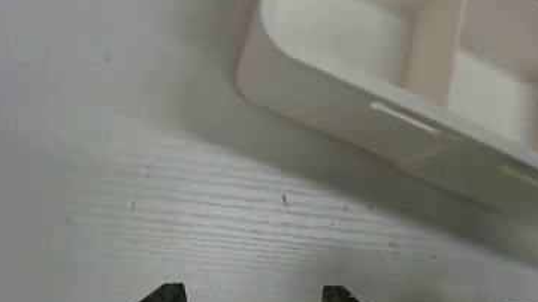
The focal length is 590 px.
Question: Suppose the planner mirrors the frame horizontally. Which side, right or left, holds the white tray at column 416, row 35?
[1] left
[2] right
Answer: 1

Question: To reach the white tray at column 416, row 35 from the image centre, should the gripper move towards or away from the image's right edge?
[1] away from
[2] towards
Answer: 2

